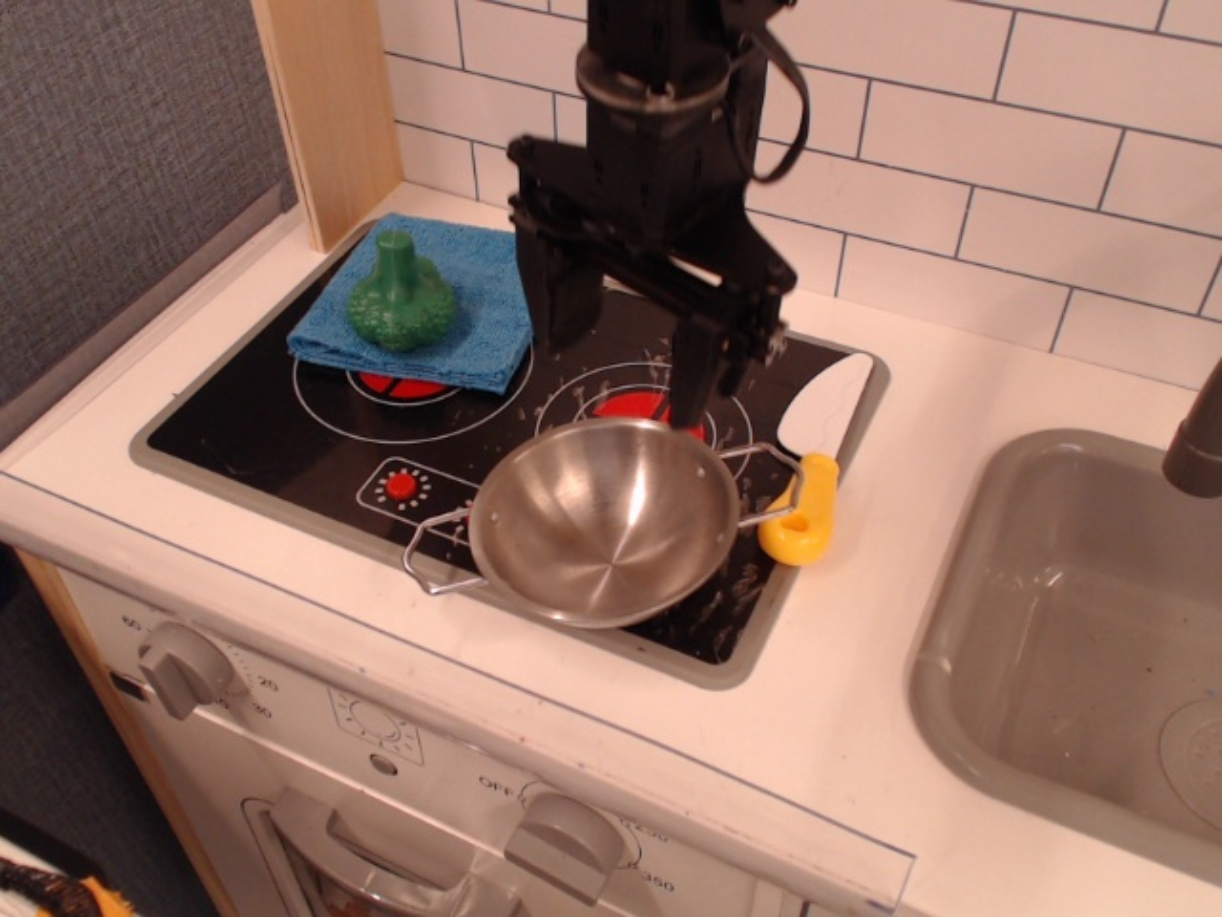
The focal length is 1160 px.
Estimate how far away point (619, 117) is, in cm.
29.3
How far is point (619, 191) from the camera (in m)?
0.322
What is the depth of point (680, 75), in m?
0.288
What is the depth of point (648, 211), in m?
0.319
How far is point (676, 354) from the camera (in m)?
0.341
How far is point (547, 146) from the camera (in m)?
0.354
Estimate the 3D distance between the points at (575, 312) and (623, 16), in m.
0.120
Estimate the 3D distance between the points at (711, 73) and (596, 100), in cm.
3.1
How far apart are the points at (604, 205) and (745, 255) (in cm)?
4.3
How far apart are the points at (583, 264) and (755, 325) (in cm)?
7.5
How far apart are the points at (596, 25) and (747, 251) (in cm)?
7.3
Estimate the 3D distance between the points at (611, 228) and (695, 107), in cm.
4.7
